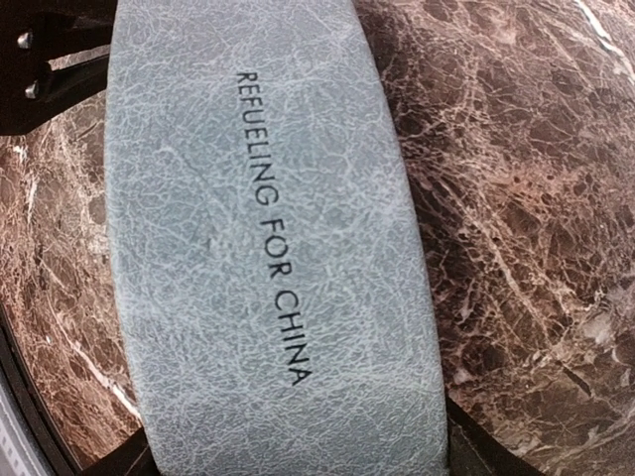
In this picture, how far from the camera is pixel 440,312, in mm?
approximately 99 millimeters
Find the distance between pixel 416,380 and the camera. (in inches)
approximately 2.6 inches
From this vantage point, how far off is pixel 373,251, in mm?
approximately 68 millimeters
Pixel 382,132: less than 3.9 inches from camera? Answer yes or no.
yes
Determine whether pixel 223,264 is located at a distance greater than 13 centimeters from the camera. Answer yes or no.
no
